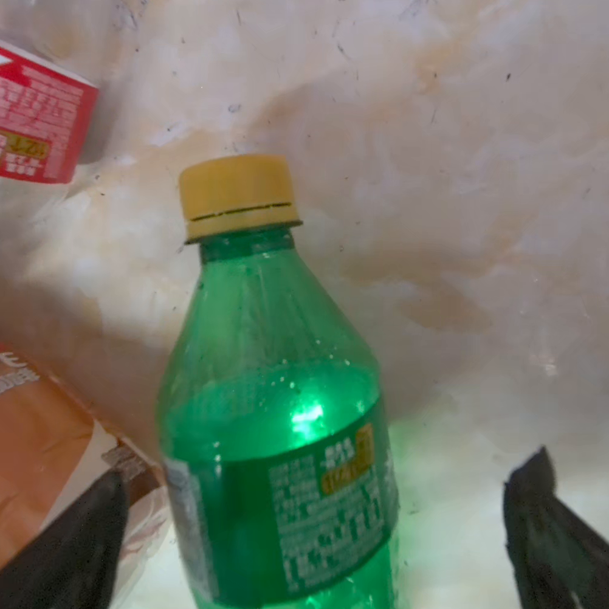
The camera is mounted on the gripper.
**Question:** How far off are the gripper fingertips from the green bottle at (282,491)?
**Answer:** 0.008 m in a straight line.

